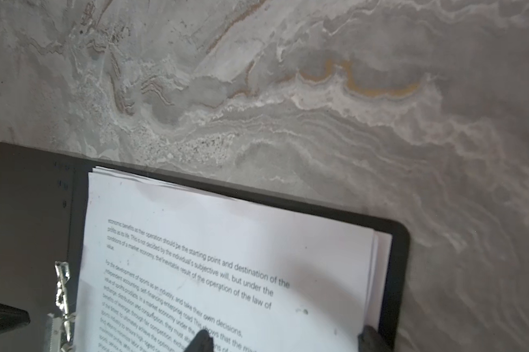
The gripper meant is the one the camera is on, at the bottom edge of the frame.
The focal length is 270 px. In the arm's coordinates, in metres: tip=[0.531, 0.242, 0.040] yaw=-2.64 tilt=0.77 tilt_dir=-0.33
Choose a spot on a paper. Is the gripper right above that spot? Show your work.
Paper: at (261, 274)
Going straight down, the gripper lands at: (304, 324)
Offset right in the picture ~ -0.022 m
Offset up in the picture ~ 0.016 m
Picture right, in the arm's axes = (cos(yaw), sin(yaw)) = (cos(-2.64), sin(-2.64)) = (-0.877, -0.481)
Picture up, in the arm's axes = (-sin(yaw), cos(yaw)) = (0.481, -0.877)
Move = offset right * picture right + offset up * picture up = -0.022 * (-0.877, -0.481) + 0.016 * (0.481, -0.877) = (0.027, -0.003) m
Target = tip + move = (0.531, 0.242) + (0.027, -0.003) = (0.558, 0.239) m
Distance to move = sqrt(0.027**2 + (-0.003)**2) = 0.027 m
Lined up (within 0.02 m)? 0.027 >= 0.02, so no
